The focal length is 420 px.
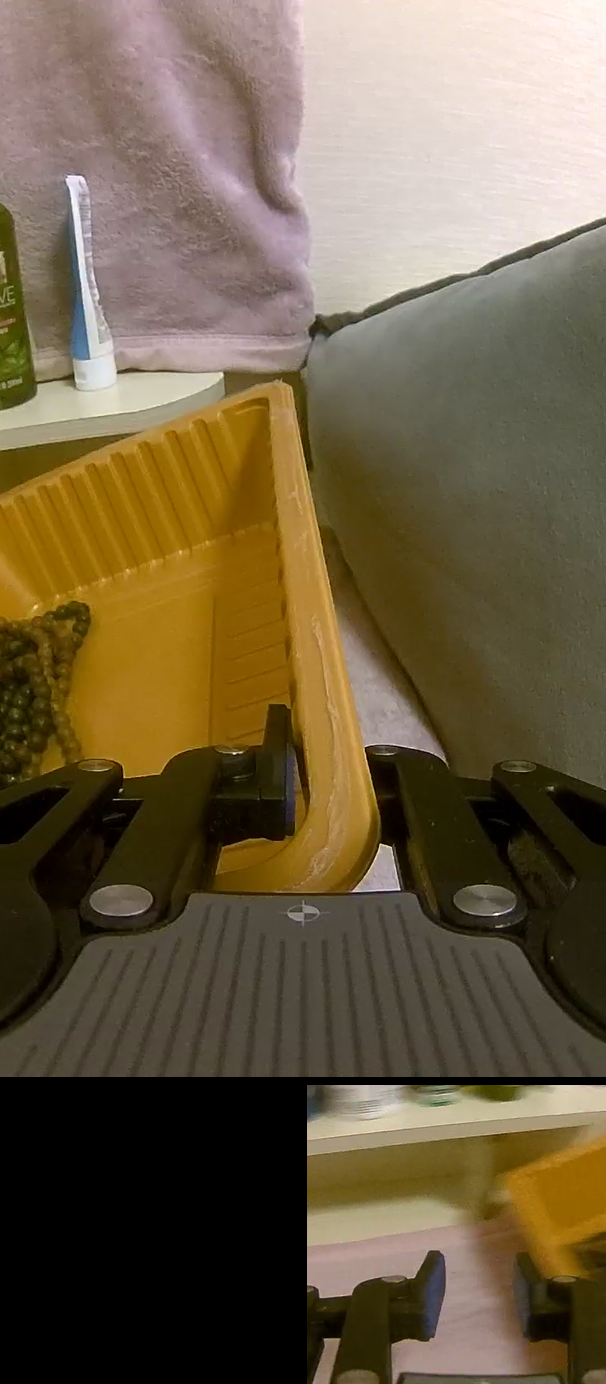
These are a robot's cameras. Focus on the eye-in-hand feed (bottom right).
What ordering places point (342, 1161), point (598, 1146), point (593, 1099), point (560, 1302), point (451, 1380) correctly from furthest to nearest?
point (342, 1161) → point (593, 1099) → point (598, 1146) → point (560, 1302) → point (451, 1380)

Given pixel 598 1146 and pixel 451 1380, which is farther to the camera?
pixel 598 1146

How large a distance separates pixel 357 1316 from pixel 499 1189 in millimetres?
291

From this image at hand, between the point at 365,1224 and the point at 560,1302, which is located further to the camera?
the point at 365,1224

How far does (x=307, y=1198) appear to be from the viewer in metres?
0.39

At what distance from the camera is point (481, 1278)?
30.9 centimetres

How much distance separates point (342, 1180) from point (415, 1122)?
0.13 meters

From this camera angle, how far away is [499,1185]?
0.36 m

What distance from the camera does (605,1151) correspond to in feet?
1.06

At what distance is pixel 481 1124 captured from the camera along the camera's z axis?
1.026 ft

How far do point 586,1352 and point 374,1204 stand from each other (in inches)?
13.32

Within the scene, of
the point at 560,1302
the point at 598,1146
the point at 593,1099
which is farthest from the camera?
the point at 593,1099

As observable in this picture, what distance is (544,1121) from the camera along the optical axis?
325 mm

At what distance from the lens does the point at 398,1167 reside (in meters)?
0.41

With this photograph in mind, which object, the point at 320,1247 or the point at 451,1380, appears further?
the point at 320,1247

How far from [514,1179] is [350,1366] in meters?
0.27

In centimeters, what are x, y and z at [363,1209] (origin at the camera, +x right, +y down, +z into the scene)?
(-8.6, -2.2, 38.4)

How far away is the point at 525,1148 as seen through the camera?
0.38 metres

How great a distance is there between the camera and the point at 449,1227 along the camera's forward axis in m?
0.36

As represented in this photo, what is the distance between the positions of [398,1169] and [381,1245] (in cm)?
10.8

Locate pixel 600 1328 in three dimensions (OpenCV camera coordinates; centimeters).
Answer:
(2.8, 2.0, 7.9)

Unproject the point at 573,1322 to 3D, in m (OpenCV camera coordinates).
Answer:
(0.023, 0.019, 0.083)

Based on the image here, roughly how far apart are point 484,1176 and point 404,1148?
9.6 cm
